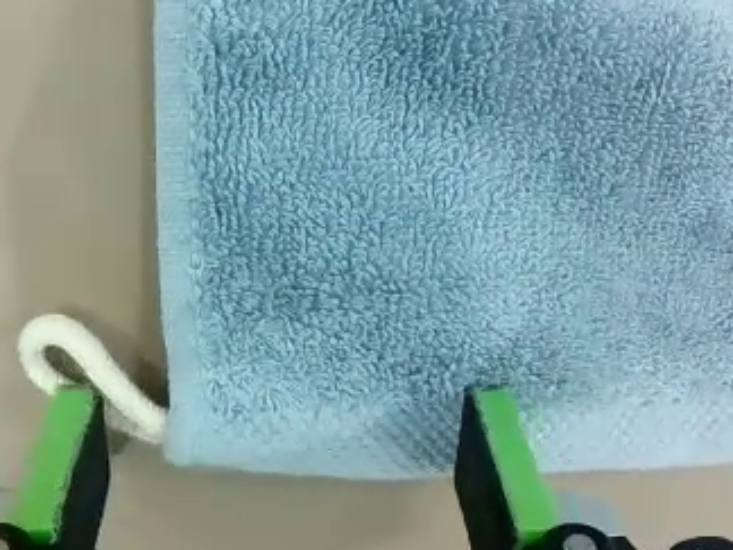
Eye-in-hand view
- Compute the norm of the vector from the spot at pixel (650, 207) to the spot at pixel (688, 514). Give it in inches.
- 3.1 inches
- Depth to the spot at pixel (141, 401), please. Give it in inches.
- 5.7 inches
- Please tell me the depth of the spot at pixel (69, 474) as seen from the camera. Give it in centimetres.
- 11.2 centimetres
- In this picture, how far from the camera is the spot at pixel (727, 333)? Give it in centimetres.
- 15.6 centimetres
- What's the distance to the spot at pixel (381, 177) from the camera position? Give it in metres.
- 0.134 metres
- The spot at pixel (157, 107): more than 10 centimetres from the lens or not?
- yes
